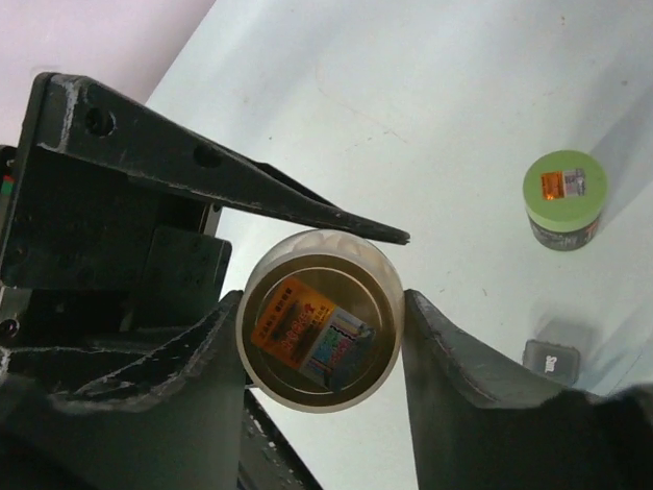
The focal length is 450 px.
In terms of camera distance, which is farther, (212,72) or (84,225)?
(212,72)

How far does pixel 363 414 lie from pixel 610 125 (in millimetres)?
336

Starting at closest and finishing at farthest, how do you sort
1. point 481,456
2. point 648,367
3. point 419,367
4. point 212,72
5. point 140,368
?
point 481,456 → point 140,368 → point 419,367 → point 648,367 → point 212,72

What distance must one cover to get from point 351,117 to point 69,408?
0.483 metres

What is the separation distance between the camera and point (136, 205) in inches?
6.05

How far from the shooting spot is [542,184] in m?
0.291

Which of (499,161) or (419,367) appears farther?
(499,161)

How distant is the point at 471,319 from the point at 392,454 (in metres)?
0.142

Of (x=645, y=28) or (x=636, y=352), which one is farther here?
(x=645, y=28)

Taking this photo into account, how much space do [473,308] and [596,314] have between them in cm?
9.5

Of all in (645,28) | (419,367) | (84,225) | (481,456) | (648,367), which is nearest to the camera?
(481,456)

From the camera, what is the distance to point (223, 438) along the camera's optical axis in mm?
94

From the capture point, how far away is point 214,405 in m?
0.086

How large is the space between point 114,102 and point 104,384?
3.20 inches

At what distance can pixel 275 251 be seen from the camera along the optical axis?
0.138 meters

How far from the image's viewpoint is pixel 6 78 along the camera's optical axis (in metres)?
0.577

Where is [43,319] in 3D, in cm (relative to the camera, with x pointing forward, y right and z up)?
(13.7, -8.7, -2.3)

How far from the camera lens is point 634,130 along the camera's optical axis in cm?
36.6

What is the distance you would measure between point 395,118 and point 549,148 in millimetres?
155

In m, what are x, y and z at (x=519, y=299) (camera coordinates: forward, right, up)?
(0.381, 0.165, -0.047)

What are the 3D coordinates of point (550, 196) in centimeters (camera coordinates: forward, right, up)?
(28.8, 14.5, 3.1)

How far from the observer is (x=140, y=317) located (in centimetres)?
16.6

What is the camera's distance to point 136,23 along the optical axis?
2.074 ft
